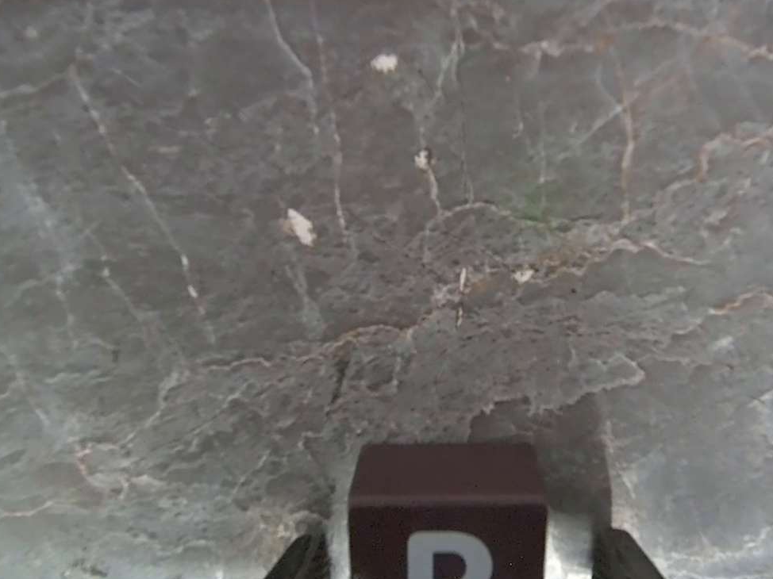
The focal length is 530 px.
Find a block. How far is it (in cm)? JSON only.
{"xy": [448, 506], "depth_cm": 7.8}
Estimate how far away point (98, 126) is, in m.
0.078
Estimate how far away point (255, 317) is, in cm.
8.5
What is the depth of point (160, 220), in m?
0.081
